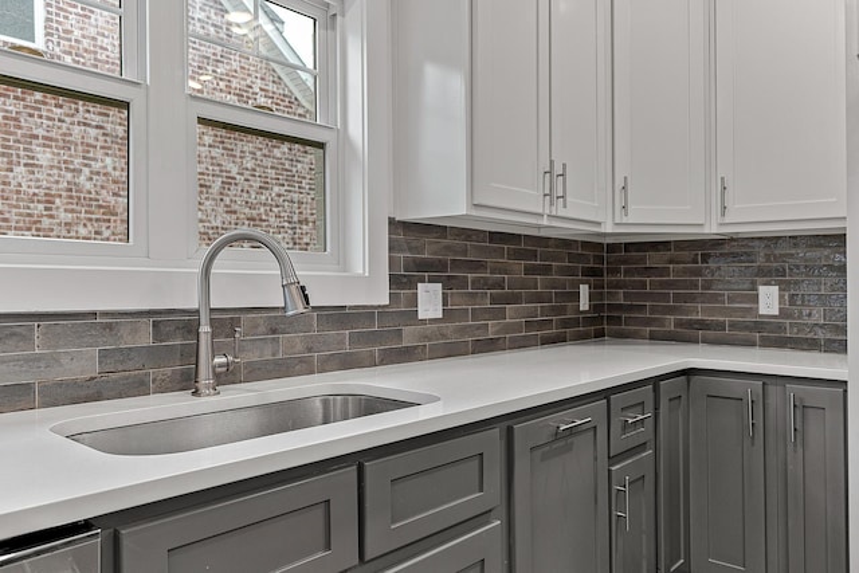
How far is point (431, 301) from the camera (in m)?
2.342
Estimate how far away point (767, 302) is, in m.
2.828
